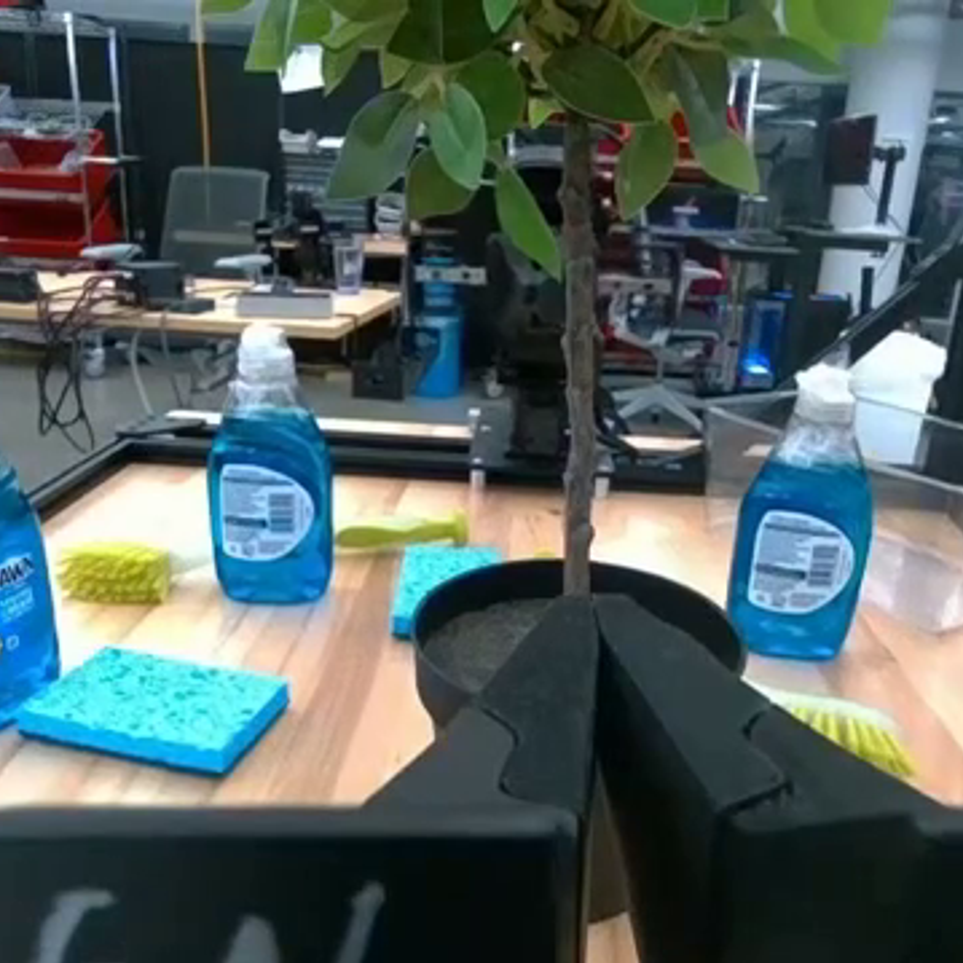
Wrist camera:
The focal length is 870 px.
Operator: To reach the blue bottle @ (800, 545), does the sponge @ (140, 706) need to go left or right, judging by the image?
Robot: right
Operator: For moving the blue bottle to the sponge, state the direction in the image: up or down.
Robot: down
